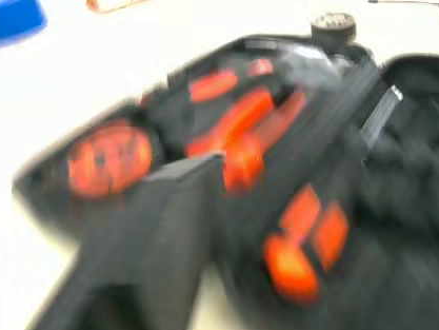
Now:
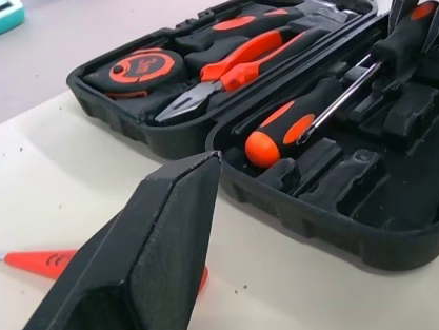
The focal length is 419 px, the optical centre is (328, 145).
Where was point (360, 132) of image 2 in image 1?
[402, 226]
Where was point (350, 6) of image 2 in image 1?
[338, 53]
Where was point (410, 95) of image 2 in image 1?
out of view
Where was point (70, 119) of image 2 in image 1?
[20, 236]
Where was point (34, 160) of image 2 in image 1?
out of view
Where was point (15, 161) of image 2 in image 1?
out of view
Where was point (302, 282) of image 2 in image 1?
out of view
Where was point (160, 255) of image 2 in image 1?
on the gripper
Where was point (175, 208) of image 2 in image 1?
on the gripper
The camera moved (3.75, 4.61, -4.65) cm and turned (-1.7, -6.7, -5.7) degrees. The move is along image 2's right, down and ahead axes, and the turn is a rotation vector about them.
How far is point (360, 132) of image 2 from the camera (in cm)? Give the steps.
In image 1: (402, 226)
Lens distortion: small
Corrected for the turn = (402, 226) rotated by (1.7, 6.7, 5.7) degrees = (445, 225)
Parallax in y = 225 - 132 = 93 px
Pixels from centre = 225 - 145 = 80 px
Depth = (focal length * move down - pixels from centre * move ahead) / parallax = (419 * 4.61 - 80 * (-4.65)) / 93 = (1931.59 - (-372)) / 93 = 2303.59 / 93 = 24.8 cm
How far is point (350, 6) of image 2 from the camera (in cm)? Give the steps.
In image 1: (338, 53)
Lens distortion: small
Corrected for the turn = (338, 53) rotated by (1.7, 6.7, 5.7) degrees = (397, 43)
Parallax in x = 397 - 350 = 47 px
Pixels from centre = 397 - 328 = 69 px
Depth = (focal length * move right - pixels from centre * move ahead) / parallax = (419 * 3.75 - 69 * (-4.65)) / 47 = (1571.25 - (-320.85)) / 47 = 1892.1 / 47 = 40.3 cm
